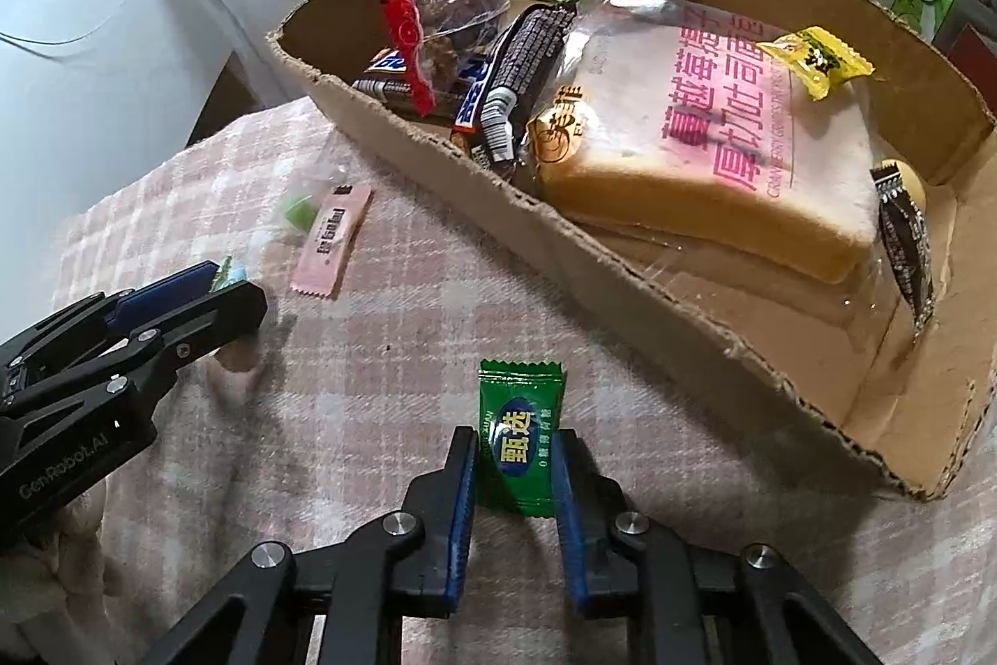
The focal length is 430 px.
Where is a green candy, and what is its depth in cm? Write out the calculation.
Location: (520, 396)
Edges: (516, 511), (522, 363)
Span in pixels = √((522 − 516)² + (511 − 363)²) = 148 px
Actual span ≈ 4.6 cm
Depth = focal length × actual span / span in pixels = 430 × 4.6 / 148 = 13.4 cm
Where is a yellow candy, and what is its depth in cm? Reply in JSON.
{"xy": [822, 59], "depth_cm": 8.7}
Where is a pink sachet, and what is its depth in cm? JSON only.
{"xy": [326, 251], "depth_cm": 15.9}
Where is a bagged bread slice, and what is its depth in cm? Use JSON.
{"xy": [671, 125], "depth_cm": 10.6}
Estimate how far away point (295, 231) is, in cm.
16.6
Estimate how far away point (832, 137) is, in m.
0.096
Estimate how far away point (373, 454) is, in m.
0.139
